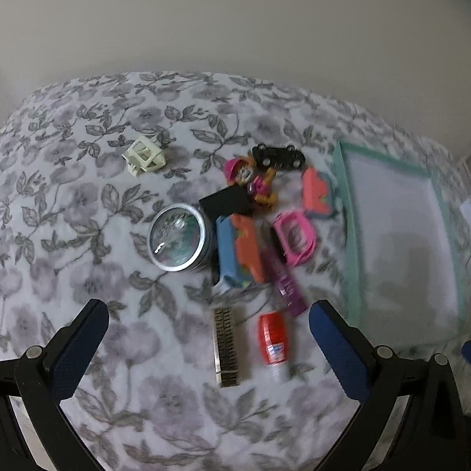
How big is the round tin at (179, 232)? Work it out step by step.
True size ≈ 6.7 cm
Edge pixels: (179, 203), (179, 270)
Size in pixels = 270 − 203 = 67 px
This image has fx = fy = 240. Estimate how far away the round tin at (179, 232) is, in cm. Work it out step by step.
Depth = focal length × true size ÷ size in pixels = 240 × 6.7 ÷ 67 = 24.0 cm
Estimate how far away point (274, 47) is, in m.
0.366
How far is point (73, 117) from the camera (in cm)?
39.6
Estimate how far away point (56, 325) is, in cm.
22.5
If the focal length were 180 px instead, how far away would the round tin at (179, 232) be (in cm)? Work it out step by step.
Depth = focal length × true size ÷ size in pixels = 180 × 6.7 ÷ 67 = 18.0 cm
